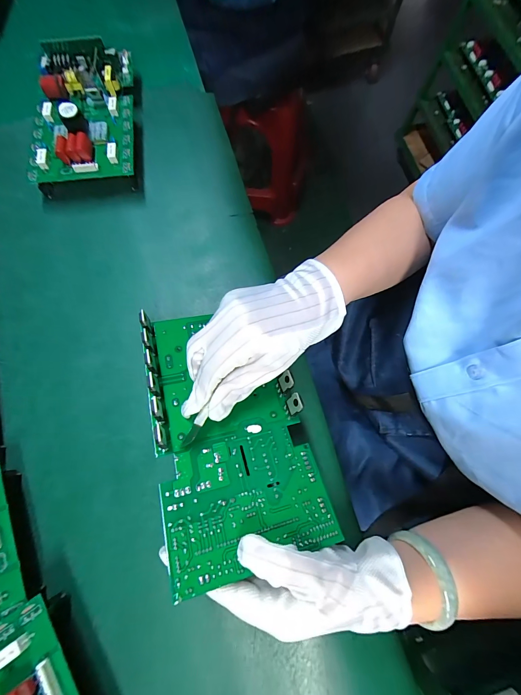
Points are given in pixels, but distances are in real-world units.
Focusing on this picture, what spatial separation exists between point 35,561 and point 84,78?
554 millimetres

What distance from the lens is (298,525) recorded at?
23.3 cm

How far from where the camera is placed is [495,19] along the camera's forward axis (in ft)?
2.53

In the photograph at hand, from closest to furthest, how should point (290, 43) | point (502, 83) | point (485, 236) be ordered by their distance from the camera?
point (485, 236) → point (290, 43) → point (502, 83)

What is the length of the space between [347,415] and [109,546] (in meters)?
0.30

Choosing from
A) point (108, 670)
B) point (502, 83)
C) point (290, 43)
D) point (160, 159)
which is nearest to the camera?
point (108, 670)

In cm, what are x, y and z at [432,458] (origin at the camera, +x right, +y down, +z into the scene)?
(20.2, 13.0, 36.1)

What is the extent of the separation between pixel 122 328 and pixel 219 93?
2.304 ft

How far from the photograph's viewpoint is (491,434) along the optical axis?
0.837 ft

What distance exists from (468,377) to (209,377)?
21.9 centimetres

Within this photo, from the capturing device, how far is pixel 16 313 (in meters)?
0.35

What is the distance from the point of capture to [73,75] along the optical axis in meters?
0.39

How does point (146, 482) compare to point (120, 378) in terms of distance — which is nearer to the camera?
point (146, 482)

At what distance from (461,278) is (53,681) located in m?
0.44

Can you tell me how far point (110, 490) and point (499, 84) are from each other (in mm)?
1329

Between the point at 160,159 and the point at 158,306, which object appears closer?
the point at 158,306

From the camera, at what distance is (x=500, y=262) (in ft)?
0.77

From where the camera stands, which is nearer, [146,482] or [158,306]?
[146,482]

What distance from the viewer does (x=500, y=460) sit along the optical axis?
256 mm

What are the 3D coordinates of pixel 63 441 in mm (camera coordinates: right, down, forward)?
(-196, 93, 307)

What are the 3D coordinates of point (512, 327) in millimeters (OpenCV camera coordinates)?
(186, -15, 228)

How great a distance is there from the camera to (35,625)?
23.6 centimetres

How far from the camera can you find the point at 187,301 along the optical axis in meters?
0.36
